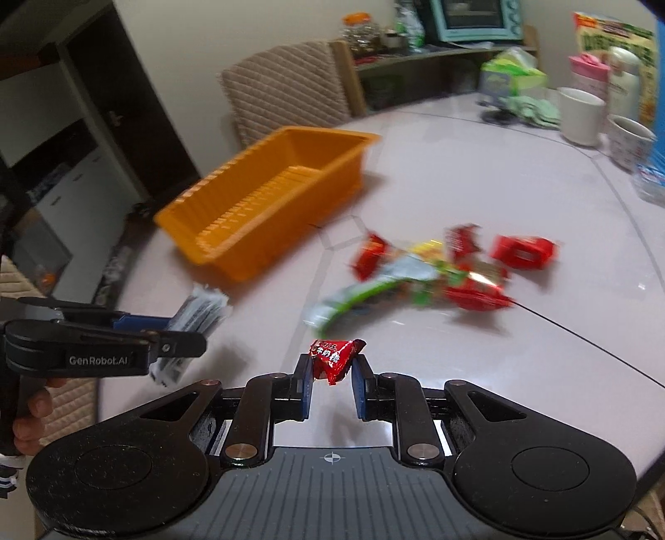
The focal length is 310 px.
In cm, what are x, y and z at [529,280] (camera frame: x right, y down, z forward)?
(18.3, -0.6, 24.6)

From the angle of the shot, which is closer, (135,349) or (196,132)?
(135,349)

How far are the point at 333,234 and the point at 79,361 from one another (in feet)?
0.98

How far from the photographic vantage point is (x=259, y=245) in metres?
0.34

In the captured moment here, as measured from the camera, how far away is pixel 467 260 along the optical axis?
0.28 meters

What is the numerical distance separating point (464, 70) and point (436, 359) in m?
1.35

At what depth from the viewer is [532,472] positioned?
0.143 feet

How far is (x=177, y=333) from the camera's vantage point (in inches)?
7.75

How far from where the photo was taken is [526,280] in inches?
9.75

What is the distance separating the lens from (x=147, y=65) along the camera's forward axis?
3.023 ft

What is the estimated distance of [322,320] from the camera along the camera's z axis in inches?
10.15

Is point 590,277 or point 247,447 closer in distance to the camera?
point 247,447

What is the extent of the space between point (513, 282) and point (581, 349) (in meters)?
0.09

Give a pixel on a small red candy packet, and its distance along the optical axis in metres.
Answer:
[335, 357], 0.139 metres

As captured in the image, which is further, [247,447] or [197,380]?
[197,380]

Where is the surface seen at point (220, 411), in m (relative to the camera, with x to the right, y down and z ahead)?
(-0.033, 0.037, 0.084)

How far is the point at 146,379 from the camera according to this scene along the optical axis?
0.974ft

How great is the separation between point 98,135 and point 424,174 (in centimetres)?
315.4
